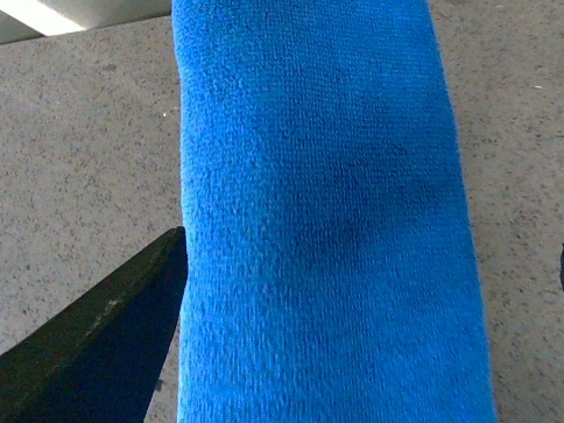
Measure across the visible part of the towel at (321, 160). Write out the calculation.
Actual span ~ 10.6 cm
Endpoints: (181, 162), (459, 159)
Span in the image = sqrt((459 - 181)**2 + (162 - 159)**2) = 278 px
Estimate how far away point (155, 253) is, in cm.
8.9
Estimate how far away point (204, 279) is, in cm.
15.3
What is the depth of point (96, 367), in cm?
6.8
